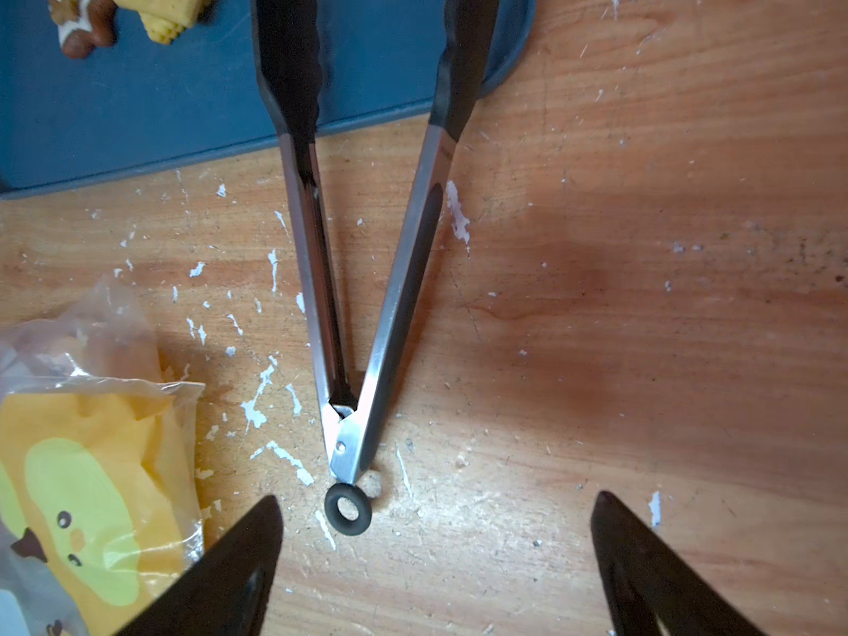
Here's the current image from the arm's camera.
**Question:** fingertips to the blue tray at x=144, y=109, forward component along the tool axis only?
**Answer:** 17.8 cm

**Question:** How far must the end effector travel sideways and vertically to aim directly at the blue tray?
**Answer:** left: 18.0 cm, then up: 9.3 cm

